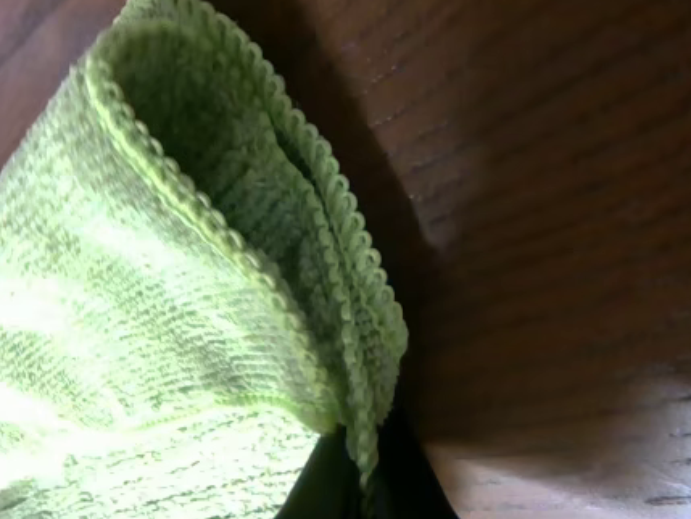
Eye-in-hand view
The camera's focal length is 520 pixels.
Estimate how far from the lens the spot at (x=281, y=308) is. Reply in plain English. Looking through the camera, the spot at (x=281, y=308) is about 3.1 inches away.
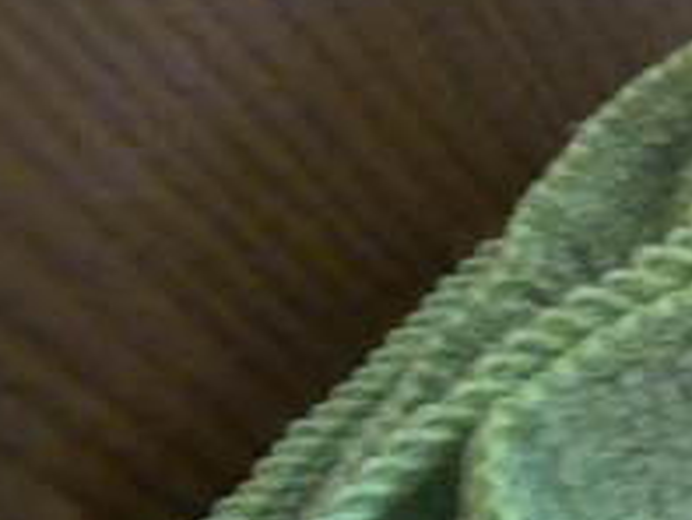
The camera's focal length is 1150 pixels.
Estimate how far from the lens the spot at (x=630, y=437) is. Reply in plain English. Looking through the camera, the spot at (x=630, y=437) is about 3.3 inches away.
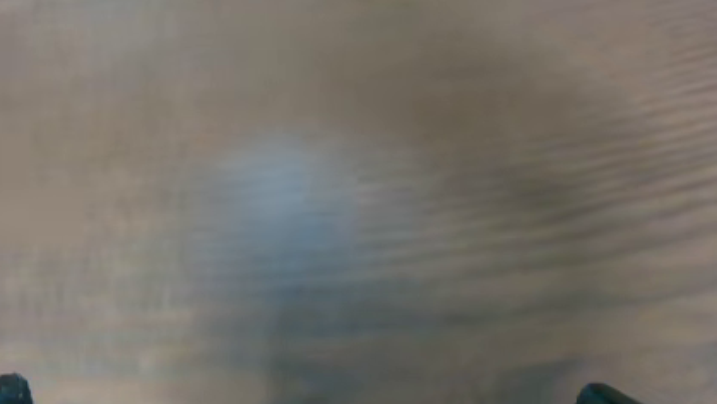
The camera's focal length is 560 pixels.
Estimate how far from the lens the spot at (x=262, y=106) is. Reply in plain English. Looking through the camera, the spot at (x=262, y=106) is about 8.5 inches away.
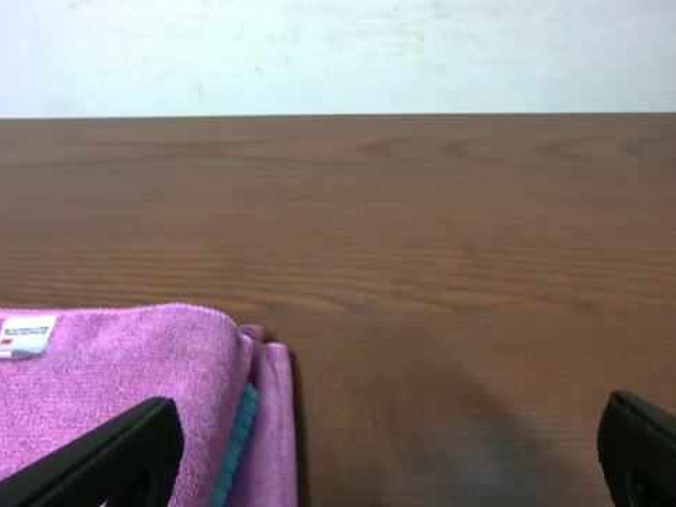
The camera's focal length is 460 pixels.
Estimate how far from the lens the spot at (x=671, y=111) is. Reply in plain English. Looking through the camera, the spot at (x=671, y=111) is about 21.9 inches away.
